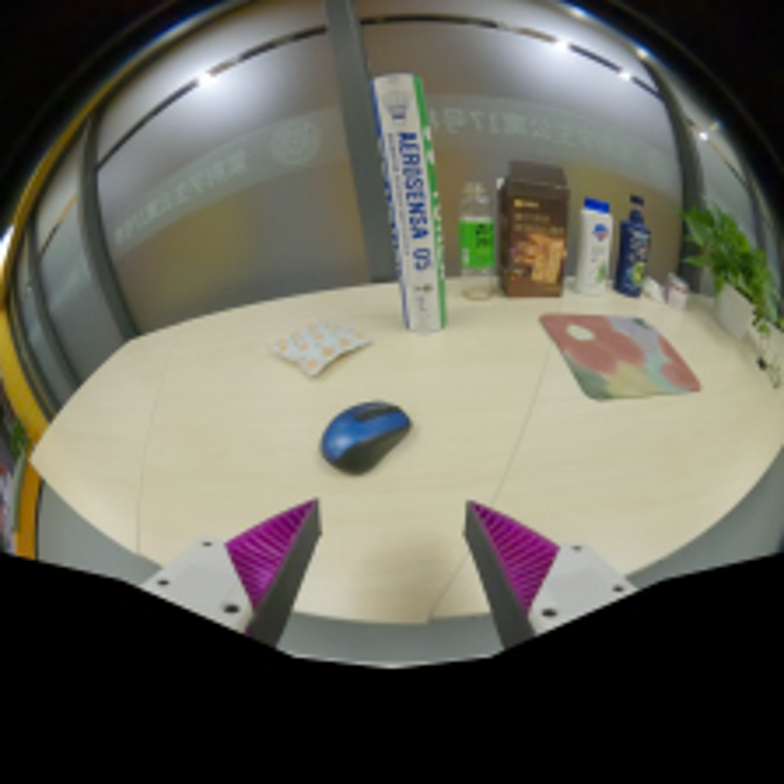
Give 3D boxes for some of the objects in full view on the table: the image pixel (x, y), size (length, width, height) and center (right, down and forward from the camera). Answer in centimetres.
1. blue computer mouse: [362, 435], [8.0, 4.6, 3.9], [-2.4, 4.5, 28.3] cm

